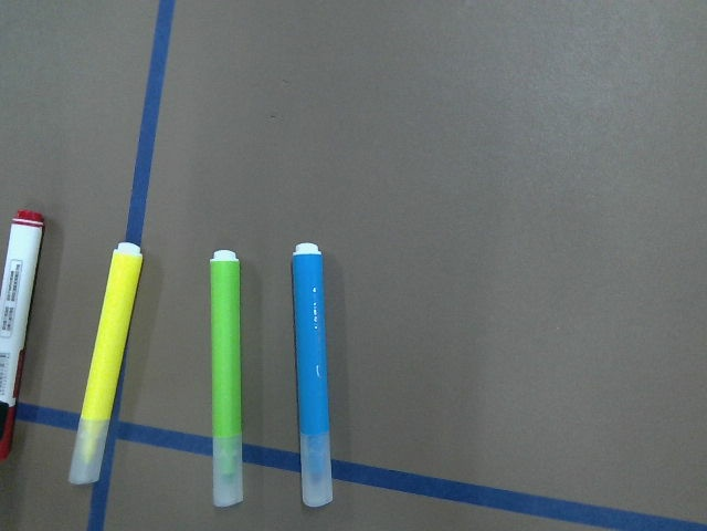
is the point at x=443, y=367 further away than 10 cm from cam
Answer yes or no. yes
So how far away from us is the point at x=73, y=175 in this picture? 11.9 in
